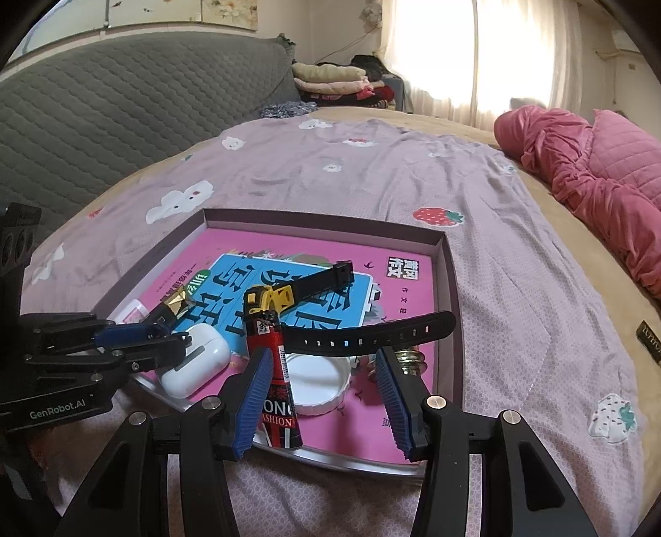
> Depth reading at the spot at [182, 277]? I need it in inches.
9.8
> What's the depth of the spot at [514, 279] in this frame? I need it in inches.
9.5
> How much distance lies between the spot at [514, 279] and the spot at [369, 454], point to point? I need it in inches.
9.5
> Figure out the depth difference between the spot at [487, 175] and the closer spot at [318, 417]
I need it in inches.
13.4
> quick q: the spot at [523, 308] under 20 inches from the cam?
yep
